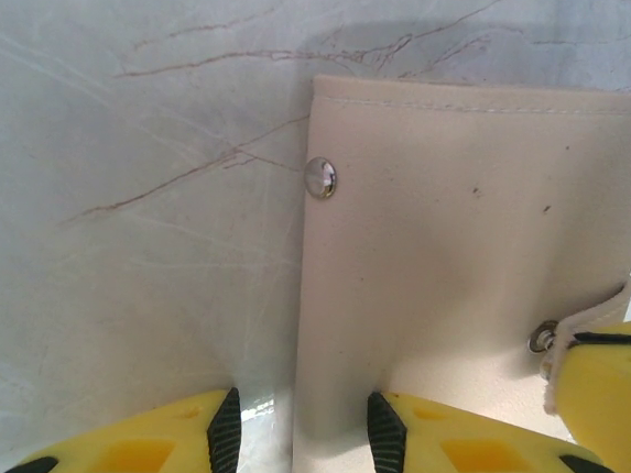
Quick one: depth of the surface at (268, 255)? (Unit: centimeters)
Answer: The depth is 8.2 centimeters.
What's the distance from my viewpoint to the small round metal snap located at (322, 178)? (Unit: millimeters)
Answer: I'd estimate 70 millimeters.
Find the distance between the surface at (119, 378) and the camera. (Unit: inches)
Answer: The depth is 3.1 inches.
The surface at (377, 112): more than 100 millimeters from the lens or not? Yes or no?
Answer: No.
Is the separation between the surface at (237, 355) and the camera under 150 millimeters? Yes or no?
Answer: Yes.
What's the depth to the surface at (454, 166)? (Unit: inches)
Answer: I'd estimate 2.9 inches.
